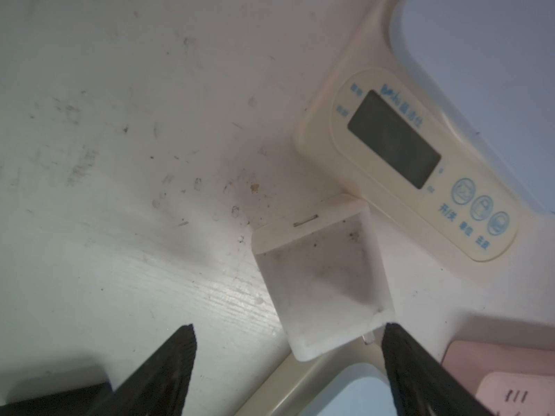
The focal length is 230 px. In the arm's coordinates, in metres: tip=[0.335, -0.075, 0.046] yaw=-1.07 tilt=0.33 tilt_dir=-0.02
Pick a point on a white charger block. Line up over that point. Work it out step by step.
White charger block: pixel (316, 252)
Spot straight below the gripper: (286, 319)
Gap right in the picture ≈ 0.013 m
Gap up in the picture ≈ 0.030 m
Picture right, in the arm's axes = (cos(yaw), sin(yaw)) = (cos(-1.07), sin(-1.07)) = (0.480, -0.877)
Picture up, in the arm's axes = (-sin(yaw), cos(yaw)) = (0.877, 0.480)
Move = gap right · picture right + gap up · picture up = 0.013 · (0.480, -0.877) + 0.030 · (0.877, 0.480) = (0.033, 0.003) m
Goal = tip + move = (0.335, -0.075) + (0.033, 0.003) = (0.368, -0.072) m
Length of the move = √(0.033² + 0.003²) = 0.033 m
Lined up to begin with (within 0.02 m)? 0.033 ≥ 0.02, so no
